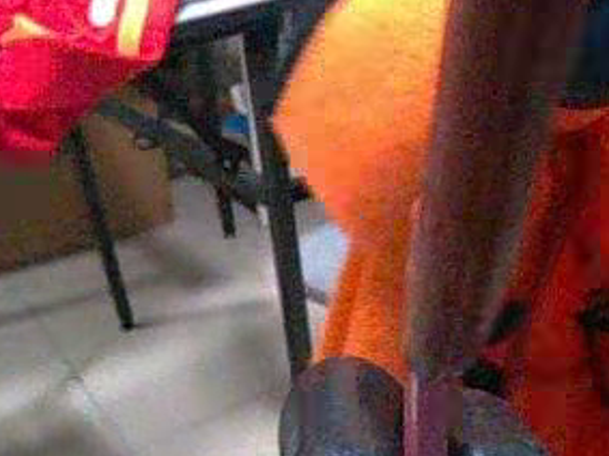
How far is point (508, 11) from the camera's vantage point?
6.1 cm

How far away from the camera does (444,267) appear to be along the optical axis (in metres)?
0.067

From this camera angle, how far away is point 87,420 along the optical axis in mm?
1284

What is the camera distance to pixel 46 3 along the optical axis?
2.466 feet

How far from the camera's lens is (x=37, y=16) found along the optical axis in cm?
73.1

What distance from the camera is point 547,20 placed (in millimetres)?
62

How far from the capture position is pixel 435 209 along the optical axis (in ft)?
0.214

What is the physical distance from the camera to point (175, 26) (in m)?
0.791
